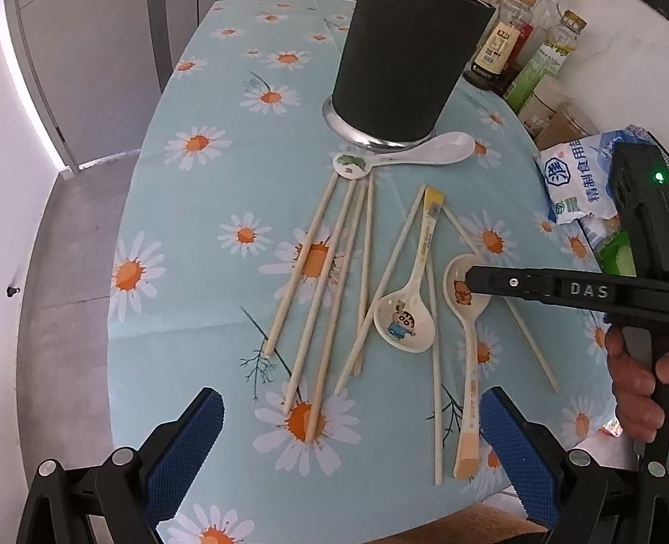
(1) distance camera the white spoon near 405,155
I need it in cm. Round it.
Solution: It's roughly 27cm from the lens.
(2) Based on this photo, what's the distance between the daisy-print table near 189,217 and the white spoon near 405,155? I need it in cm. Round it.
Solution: I'd say 19cm.
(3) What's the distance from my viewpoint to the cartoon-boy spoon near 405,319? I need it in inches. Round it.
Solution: Close to 8in.
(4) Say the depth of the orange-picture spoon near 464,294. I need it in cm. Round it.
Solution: Somewhere near 22cm.
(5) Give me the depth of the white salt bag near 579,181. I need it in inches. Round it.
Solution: 11in or so.
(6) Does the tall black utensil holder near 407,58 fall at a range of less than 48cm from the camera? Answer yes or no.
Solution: Yes.
